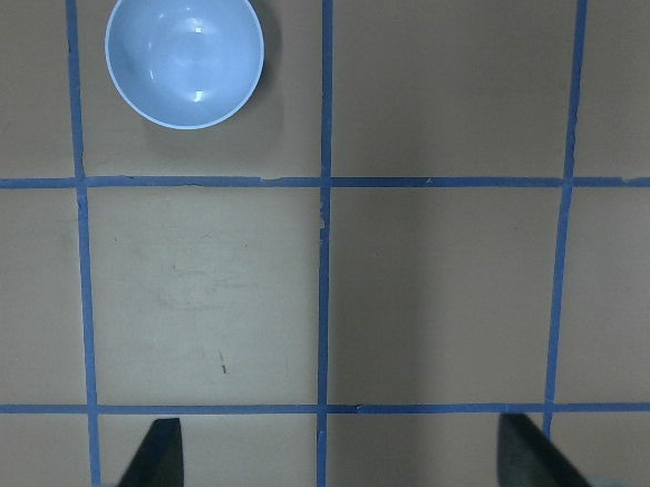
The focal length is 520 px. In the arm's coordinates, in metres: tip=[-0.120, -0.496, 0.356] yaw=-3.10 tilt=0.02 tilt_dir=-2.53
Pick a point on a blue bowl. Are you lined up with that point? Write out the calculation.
Blue bowl: at (183, 36)
Spot straight below the gripper: (304, 262)
Error right in the picture ~ -0.108 m
Error up in the picture ~ 0.218 m
Picture right, in the arm's axes = (cos(yaw), sin(yaw)) = (cos(-3.10), sin(-3.10)) = (-0.999, -0.042)
Picture up, in the arm's axes = (-sin(yaw), cos(yaw)) = (0.042, -0.999)
Move = error right * picture right + error up * picture up = -0.108 * (-0.999, -0.042) + 0.218 * (0.042, -0.999) = (0.117, -0.213) m
Target = tip + move = (-0.120, -0.496) + (0.117, -0.213) = (-0.003, -0.709) m
Distance to move = sqrt(0.117**2 + (-0.213)**2) = 0.243 m
Lined up (within 0.02 m)? 0.243 >= 0.02, so no
